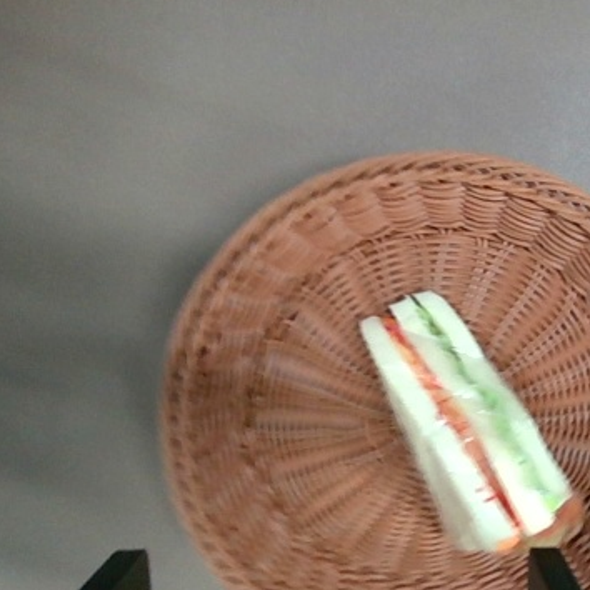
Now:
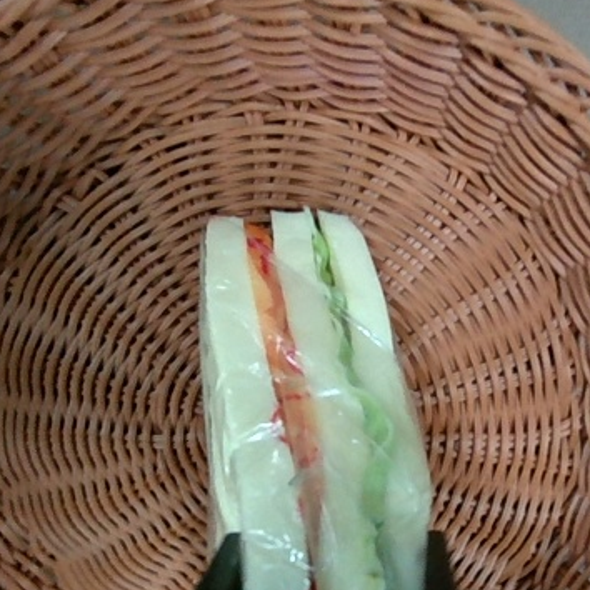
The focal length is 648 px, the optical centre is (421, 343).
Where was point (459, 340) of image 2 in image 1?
[519, 329]
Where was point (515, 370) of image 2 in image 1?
[557, 332]
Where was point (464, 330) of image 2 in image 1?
[520, 322]
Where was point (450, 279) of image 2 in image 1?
[501, 298]
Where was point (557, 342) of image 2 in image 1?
[574, 307]
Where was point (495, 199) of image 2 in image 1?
[507, 243]
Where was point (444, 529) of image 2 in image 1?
[553, 438]
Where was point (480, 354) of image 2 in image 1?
[534, 331]
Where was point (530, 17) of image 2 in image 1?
[494, 158]
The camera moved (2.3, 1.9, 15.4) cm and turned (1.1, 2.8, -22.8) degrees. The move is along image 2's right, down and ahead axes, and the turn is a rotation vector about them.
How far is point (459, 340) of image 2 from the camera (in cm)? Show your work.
Same point in image 1: (519, 329)
Lens distortion: small
Corrected for the turn = (519, 329) rotated by (-1.1, -2.8, 22.8) degrees = (483, 374)
Disparity in y = 374 - 340 = 34 px
Pixels from centre = 374 - 343 = 31 px
Depth = (focal length * move down - pixels from centre * move ahead) / disparity = (648 * 1.9 - 31 * 15.4) / 34 = (1231.2 - 477.4) / 34 = 753.8 / 34 = 22.2 cm
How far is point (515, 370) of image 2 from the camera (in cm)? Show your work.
Same point in image 1: (557, 332)
Lens distortion: small
Corrected for the turn = (557, 332) rotated by (-1.1, -2.8, 22.8) degrees = (516, 391)
Disparity in y = 391 - 370 = 21 px
Pixels from centre = 391 - 343 = 48 px
Depth = (focal length * move down - pixels from centre * move ahead) / disparity = (648 * 1.9 - 48 * 15.4) / 21 = (1231.2 - 739.2) / 21 = 492 / 21 = 23.4 cm
